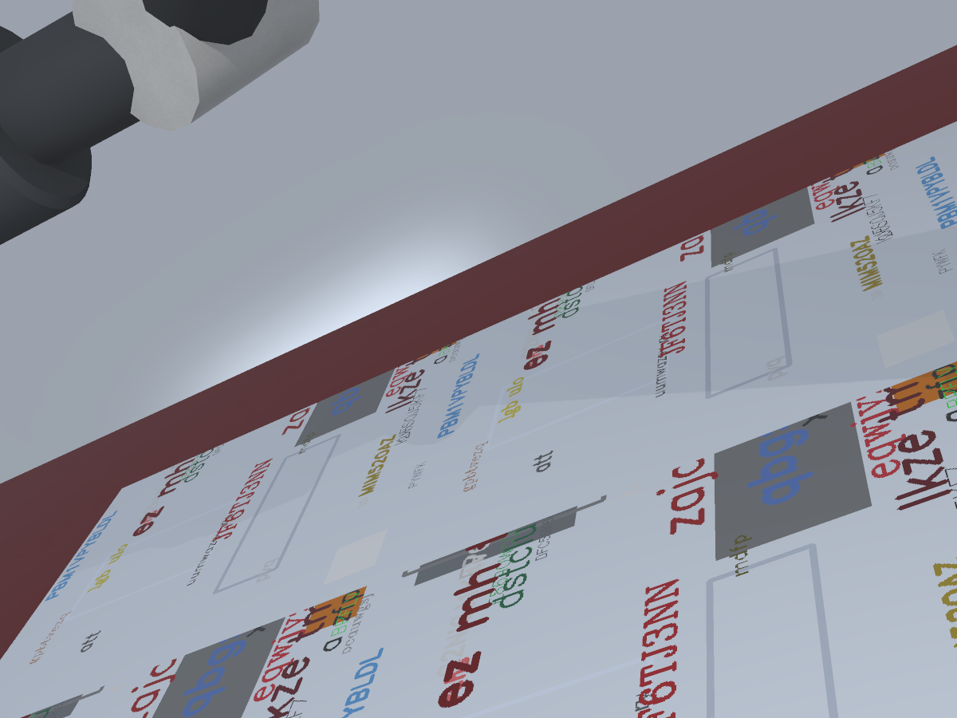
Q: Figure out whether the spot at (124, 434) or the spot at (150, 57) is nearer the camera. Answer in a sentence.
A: For the spot at (150, 57) versus the spot at (124, 434), closer to the camera is the spot at (150, 57).
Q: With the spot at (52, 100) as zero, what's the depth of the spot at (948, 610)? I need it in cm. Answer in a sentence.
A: Seen from the camera, the spot at (948, 610) lies further off than the spot at (52, 100) by about 10 cm.
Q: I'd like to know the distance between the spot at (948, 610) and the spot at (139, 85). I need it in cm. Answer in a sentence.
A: The spot at (948, 610) and the spot at (139, 85) sit about 36 cm from each other.
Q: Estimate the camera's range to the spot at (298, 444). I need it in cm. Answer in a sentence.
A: Along the camera's viewing axis, the spot at (298, 444) is 107 cm out.
